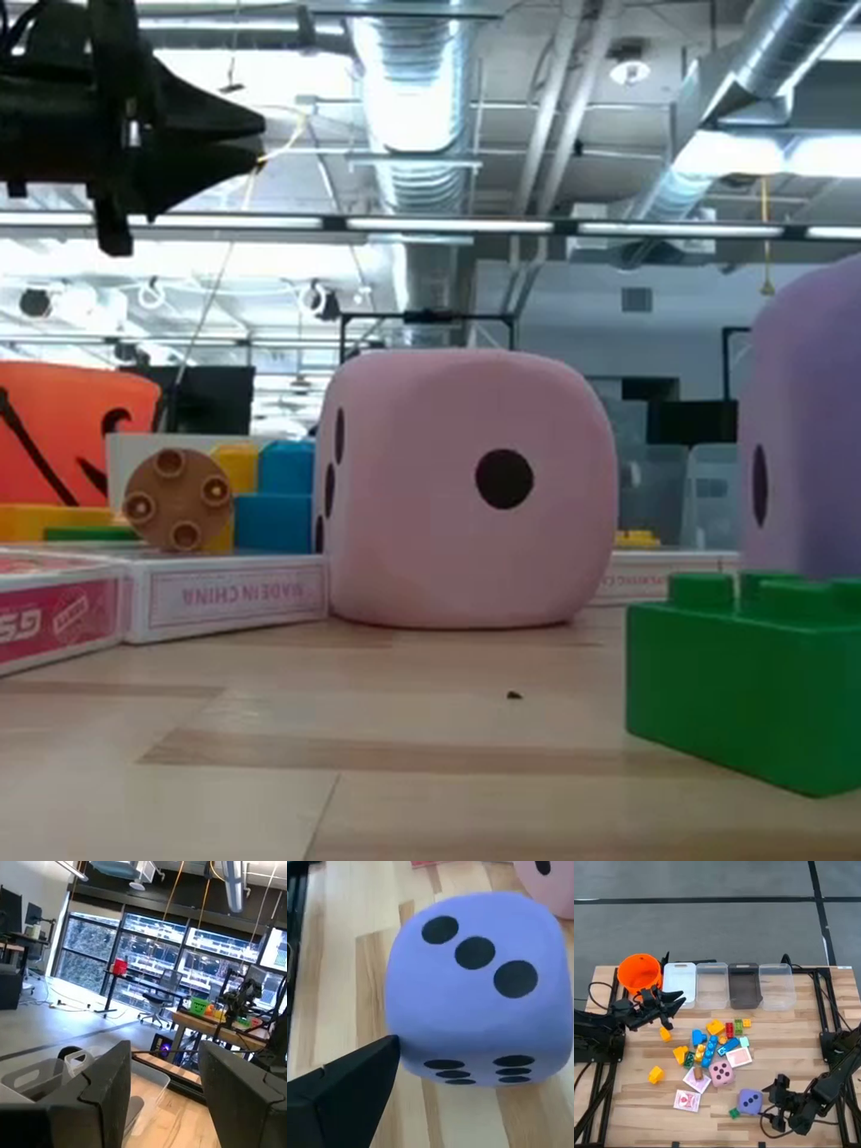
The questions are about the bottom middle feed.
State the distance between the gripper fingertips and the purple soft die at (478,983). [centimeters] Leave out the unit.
2.9
